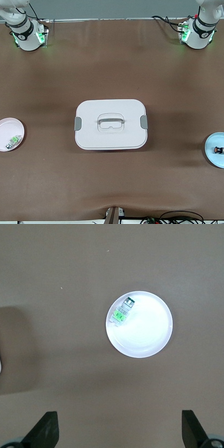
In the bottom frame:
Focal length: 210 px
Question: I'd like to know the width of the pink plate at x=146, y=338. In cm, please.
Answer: 18.5 centimetres

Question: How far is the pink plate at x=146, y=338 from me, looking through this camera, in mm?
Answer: 596 millimetres

